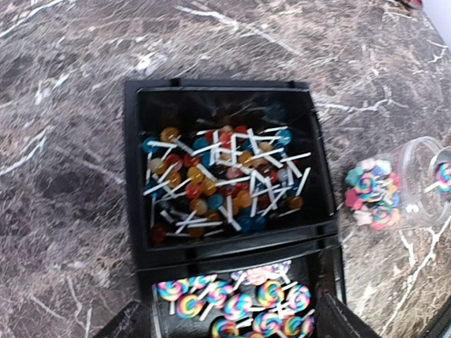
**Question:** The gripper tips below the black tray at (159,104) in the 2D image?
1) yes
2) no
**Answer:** 1

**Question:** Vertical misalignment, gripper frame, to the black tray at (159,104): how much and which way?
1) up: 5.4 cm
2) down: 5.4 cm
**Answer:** 1

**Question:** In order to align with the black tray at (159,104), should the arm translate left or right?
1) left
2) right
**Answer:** 1

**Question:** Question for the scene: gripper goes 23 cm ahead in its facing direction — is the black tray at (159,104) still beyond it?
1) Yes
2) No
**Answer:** 2

